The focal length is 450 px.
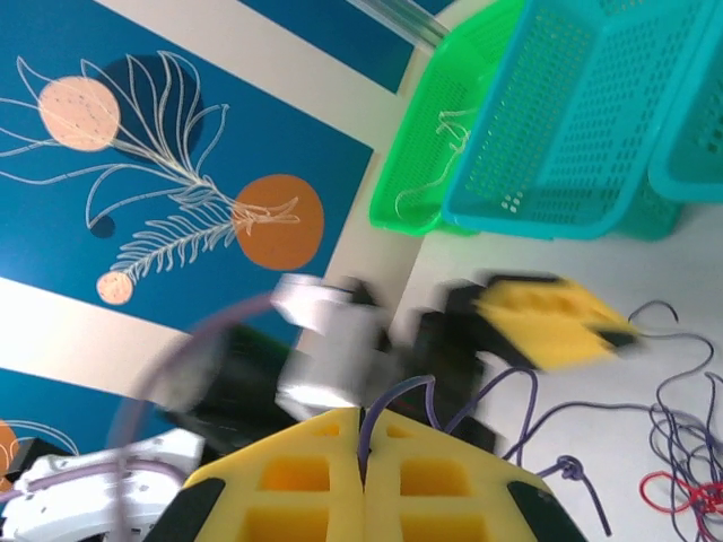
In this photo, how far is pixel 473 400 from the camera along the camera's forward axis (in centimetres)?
22.2

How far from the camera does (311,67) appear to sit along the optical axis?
744 mm

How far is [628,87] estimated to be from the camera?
0.495m

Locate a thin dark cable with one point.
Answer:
(380, 402)

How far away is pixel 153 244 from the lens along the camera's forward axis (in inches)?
26.88

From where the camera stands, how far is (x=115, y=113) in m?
0.647

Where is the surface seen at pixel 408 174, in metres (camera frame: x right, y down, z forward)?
(0.089, -0.174, 0.801)

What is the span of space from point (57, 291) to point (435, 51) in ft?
2.402

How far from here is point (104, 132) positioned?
2.113ft

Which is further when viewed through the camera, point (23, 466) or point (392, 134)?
point (392, 134)

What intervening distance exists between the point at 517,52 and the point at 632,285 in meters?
0.332

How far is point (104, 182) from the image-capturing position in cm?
65.0

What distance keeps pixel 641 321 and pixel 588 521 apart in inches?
7.03

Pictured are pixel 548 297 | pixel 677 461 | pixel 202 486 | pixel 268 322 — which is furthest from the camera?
pixel 268 322

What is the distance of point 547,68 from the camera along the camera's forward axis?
0.574 meters

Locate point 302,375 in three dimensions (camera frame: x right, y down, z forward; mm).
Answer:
(-20, 36, 154)

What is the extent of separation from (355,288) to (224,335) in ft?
0.287

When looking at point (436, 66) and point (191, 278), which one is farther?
point (436, 66)
